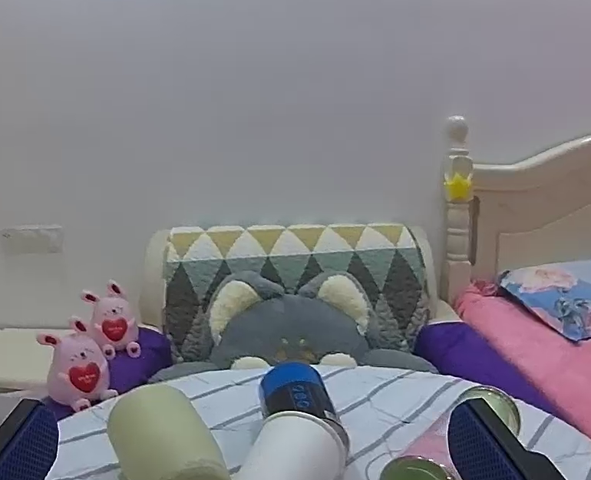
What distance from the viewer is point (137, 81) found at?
124.1cm

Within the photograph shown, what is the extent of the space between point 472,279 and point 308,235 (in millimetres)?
512

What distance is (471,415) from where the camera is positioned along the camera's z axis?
10.1cm

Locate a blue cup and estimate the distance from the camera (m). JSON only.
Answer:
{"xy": [299, 389], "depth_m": 0.387}

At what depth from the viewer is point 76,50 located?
121.4cm

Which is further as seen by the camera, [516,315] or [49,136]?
[49,136]

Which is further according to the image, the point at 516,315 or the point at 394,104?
the point at 394,104

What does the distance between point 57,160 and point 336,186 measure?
32.42 inches

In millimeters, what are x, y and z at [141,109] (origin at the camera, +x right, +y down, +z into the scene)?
(-428, -374, 1256)

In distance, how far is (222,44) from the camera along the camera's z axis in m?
1.230

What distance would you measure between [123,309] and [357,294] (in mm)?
525

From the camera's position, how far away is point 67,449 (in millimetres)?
367

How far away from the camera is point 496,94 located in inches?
50.31

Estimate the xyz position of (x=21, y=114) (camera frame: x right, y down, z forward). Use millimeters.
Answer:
(-826, -397, 1242)

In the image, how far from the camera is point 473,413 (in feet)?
0.336

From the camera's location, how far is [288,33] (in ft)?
4.032

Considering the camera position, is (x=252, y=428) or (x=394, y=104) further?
(x=394, y=104)

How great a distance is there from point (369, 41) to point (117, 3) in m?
0.732

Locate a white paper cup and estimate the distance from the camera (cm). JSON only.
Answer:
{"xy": [287, 478], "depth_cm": 27.9}

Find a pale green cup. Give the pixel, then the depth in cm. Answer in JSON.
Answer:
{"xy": [168, 455], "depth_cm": 28.9}
